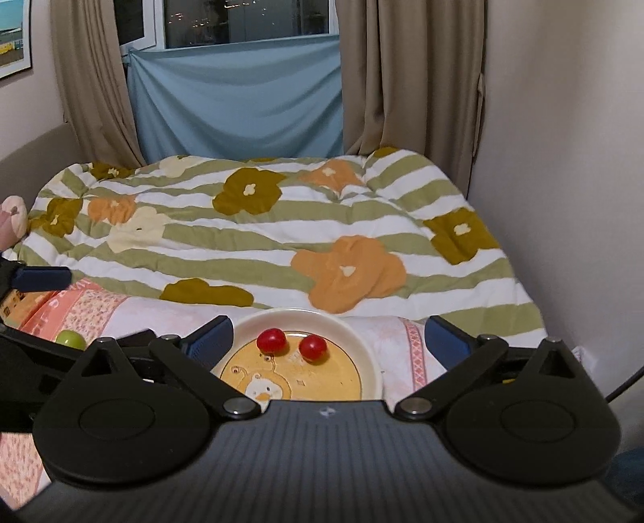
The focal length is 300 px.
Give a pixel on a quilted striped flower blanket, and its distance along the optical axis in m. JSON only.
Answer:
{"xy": [281, 241], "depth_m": 0.821}

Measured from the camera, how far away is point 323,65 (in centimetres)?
122.4

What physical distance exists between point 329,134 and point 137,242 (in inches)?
40.63

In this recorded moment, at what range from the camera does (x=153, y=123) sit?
1.36 m

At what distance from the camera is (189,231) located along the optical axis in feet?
2.76

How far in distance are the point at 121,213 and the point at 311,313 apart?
0.94m

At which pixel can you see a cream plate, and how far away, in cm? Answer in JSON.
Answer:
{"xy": [364, 350], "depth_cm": 32.1}

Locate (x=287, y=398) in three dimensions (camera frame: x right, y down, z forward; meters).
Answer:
(-0.043, 0.163, 0.298)

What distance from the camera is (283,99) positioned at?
1.33 meters

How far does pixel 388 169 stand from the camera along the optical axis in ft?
3.56

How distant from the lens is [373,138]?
1169mm

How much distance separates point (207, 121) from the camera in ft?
4.49

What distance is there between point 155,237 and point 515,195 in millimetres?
1256

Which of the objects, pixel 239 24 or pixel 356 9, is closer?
pixel 356 9

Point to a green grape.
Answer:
(71,339)

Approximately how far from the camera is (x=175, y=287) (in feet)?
2.30

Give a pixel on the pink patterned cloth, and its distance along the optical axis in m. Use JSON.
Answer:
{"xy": [100, 313], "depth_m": 0.383}

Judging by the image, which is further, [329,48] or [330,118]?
[330,118]

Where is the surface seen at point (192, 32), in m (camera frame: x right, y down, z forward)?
(-0.675, -1.094, 1.111)

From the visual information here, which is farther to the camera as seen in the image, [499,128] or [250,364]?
[499,128]

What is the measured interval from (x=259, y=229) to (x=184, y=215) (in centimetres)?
29.4
